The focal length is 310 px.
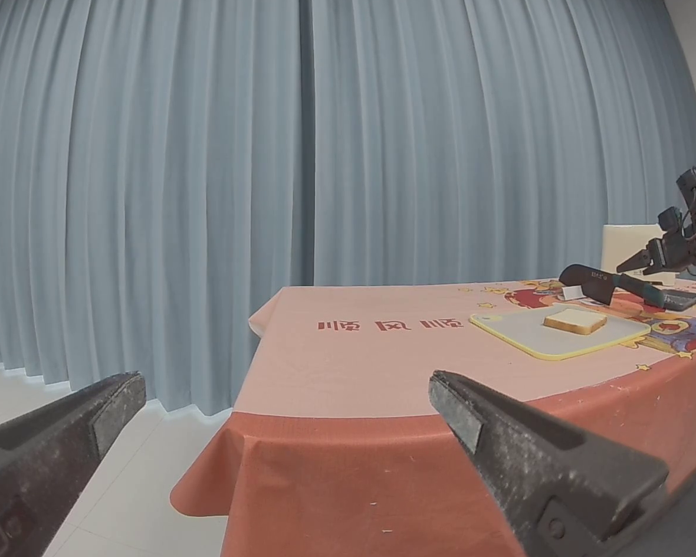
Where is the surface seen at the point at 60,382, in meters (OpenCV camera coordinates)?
(-1.518, 0.660, 1.190)

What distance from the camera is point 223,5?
987mm

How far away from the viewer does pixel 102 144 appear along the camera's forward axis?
1.026 m

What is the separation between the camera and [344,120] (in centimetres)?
119.2

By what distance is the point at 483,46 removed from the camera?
3.927ft

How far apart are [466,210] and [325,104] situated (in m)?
0.754

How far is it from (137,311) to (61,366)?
2.173 ft

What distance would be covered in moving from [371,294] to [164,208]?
98.2cm

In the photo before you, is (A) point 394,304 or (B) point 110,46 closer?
(A) point 394,304

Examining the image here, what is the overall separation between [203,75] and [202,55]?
0.370 feet

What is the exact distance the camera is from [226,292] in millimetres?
1240

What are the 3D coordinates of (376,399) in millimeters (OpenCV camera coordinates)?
(29, 112, 283)

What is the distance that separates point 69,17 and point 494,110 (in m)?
2.372

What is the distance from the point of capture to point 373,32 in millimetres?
1142

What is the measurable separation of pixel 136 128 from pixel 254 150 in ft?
1.956

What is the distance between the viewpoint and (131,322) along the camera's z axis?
119.1 cm

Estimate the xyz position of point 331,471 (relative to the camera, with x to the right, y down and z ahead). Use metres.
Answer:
(-0.006, 0.142, 0.212)

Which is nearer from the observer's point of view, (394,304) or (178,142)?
(394,304)

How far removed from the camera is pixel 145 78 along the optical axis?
3.321 feet

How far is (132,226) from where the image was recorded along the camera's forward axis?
112.8 cm

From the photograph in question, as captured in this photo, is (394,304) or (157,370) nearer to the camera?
(394,304)
